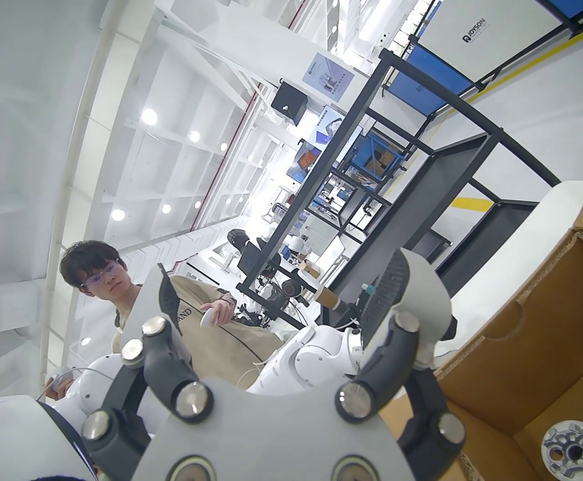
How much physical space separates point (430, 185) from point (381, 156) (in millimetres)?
2599

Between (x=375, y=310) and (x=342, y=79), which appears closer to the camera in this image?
(x=375, y=310)

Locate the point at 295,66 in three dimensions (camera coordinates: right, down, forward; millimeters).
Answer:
(138, -2631, 3097)

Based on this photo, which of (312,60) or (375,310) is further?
(312,60)

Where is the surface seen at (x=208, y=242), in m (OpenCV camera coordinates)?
(-2.028, 0.001, 5.728)

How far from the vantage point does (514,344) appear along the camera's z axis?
223mm

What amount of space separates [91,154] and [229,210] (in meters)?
3.289

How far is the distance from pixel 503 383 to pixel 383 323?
296mm

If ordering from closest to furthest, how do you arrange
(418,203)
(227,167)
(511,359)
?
(511,359)
(418,203)
(227,167)

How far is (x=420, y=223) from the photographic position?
1.955 ft

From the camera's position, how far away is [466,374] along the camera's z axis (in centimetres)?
23.8

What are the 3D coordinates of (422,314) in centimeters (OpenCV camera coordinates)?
(4.8, 2.5, 7.6)

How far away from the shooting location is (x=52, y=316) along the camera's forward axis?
3.524 meters

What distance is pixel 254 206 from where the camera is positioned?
5.884m

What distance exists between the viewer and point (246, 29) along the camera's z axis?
10.009 feet

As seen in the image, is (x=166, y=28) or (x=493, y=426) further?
(x=166, y=28)

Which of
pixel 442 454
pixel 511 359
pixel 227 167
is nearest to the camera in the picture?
pixel 442 454

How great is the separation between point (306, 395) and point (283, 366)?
0.388 metres

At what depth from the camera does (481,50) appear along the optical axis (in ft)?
6.414

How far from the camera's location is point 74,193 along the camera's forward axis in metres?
3.115

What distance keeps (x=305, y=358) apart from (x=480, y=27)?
3195mm

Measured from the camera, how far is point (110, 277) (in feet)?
2.396

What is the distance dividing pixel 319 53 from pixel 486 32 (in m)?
2.012
